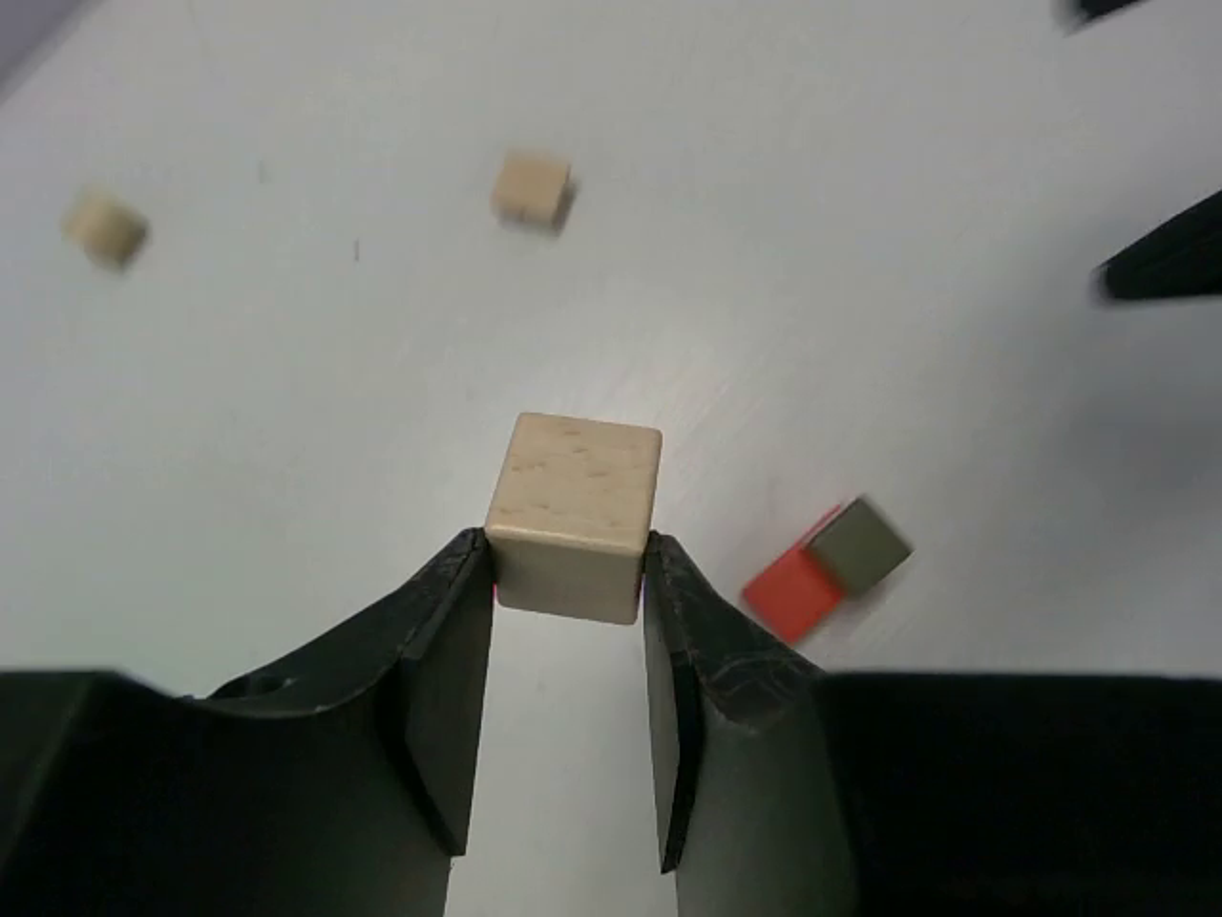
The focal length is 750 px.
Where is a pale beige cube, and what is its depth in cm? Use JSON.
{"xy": [569, 511], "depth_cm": 13.2}
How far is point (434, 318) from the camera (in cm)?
38.7
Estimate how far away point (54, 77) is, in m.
0.438
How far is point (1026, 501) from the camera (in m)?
0.340
